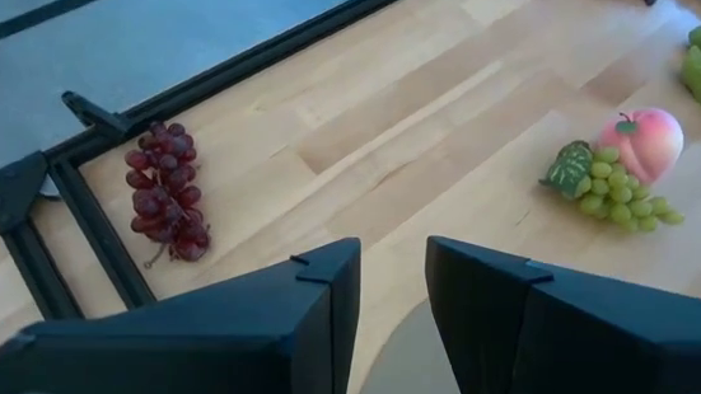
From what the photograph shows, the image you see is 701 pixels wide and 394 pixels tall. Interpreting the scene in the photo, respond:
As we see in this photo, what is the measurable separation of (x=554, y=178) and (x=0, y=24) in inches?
76.94

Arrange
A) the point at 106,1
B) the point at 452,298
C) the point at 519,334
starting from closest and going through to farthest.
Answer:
1. the point at 519,334
2. the point at 452,298
3. the point at 106,1

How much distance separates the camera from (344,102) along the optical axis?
0.48 meters

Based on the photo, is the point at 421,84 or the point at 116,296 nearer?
the point at 116,296

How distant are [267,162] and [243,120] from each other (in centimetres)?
6.0

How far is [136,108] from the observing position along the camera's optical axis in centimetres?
43.0

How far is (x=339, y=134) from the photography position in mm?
461

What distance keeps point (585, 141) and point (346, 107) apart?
0.27 meters

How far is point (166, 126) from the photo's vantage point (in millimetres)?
443

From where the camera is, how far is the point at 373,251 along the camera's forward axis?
41.2cm

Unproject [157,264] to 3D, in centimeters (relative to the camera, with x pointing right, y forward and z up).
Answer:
(-18.0, 38.5, -6.3)

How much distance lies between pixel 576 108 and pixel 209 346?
1.874 feet

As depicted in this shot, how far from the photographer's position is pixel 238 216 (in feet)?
1.35

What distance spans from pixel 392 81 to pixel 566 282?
0.46 m

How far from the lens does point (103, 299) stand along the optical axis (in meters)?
0.37

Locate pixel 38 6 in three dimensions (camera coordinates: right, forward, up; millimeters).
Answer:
(-1193, 1553, 728)

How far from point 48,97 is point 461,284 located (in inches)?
68.48

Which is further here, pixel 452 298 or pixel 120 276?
pixel 120 276

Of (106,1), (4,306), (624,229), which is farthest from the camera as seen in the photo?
(106,1)

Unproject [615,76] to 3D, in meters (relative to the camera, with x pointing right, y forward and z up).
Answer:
(0.351, 0.536, 0.160)

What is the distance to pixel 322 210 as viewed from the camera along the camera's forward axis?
1.391ft

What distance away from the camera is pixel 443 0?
1.838 ft
